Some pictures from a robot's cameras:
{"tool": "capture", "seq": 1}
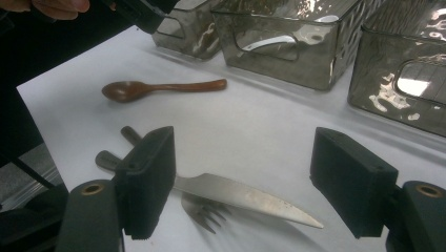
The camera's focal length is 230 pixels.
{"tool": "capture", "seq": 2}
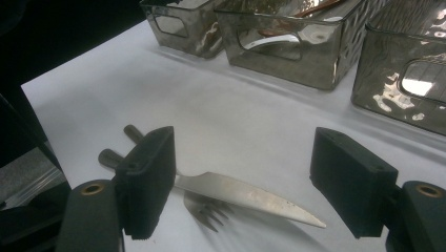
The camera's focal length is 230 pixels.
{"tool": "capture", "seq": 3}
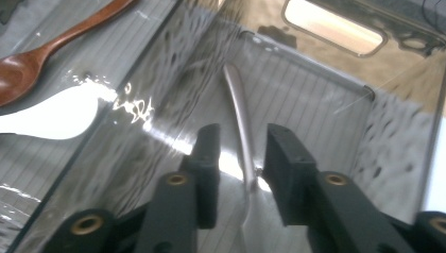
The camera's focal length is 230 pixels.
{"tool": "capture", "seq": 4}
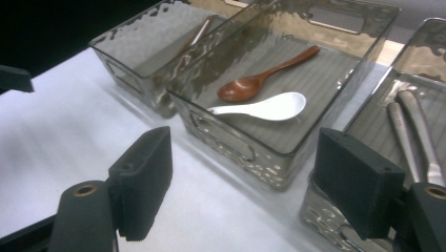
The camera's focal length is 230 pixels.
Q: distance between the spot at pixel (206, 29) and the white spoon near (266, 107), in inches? 10.0
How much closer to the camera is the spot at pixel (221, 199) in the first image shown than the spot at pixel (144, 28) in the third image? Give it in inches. 2.4
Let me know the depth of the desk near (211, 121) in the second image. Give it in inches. 10.1
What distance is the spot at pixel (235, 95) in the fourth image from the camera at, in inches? 12.0
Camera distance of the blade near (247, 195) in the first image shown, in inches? 6.6
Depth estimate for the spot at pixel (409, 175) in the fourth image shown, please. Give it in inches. 8.9
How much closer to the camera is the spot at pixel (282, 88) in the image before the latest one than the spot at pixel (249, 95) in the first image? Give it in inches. 1.8
